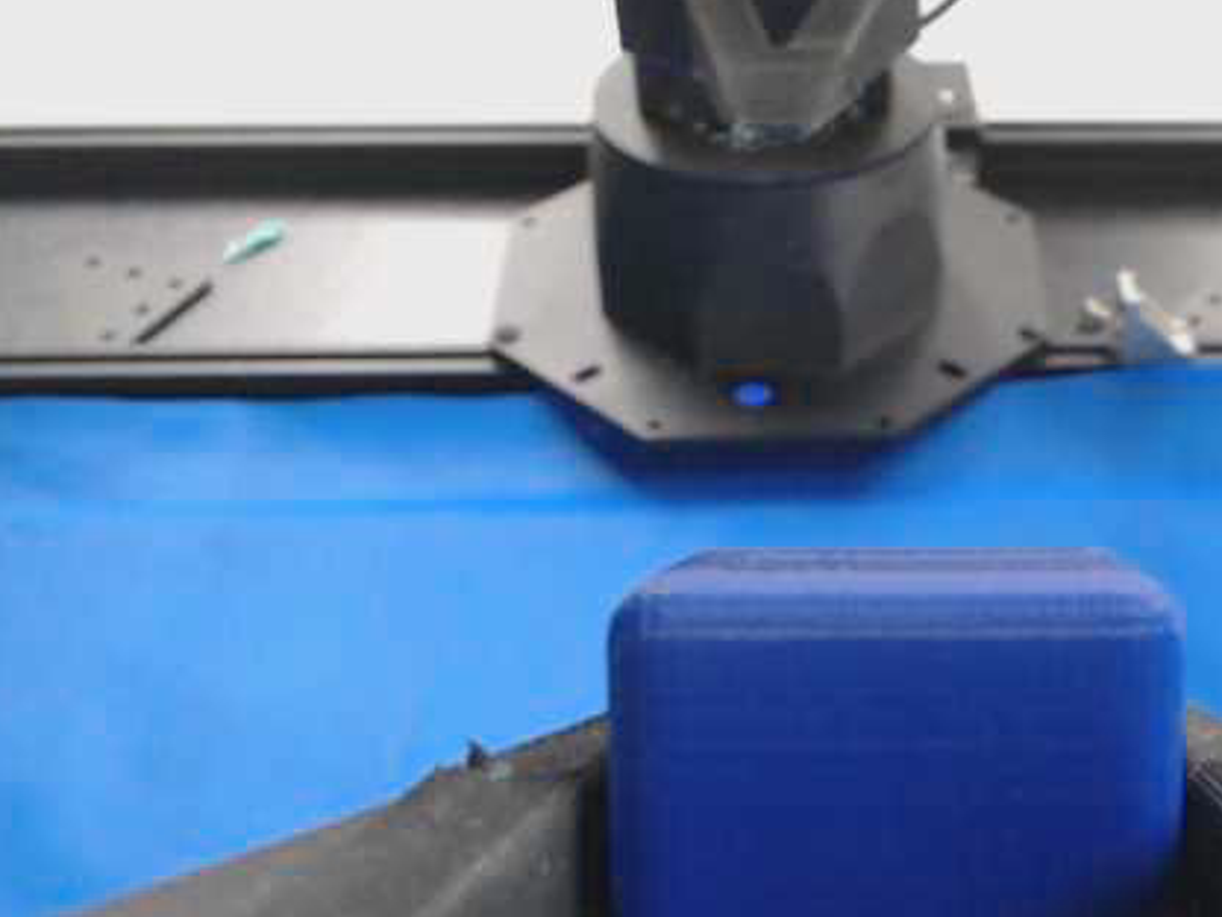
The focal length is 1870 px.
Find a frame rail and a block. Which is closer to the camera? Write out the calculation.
Frame rail: at (262, 160), depth ≈ 76.0 cm
Block: at (897, 836), depth ≈ 15.1 cm
Comparison: 15.1 < 76.0
Answer: block
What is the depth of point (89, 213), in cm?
74.6
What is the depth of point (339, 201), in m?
0.758
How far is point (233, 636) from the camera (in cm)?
57.0
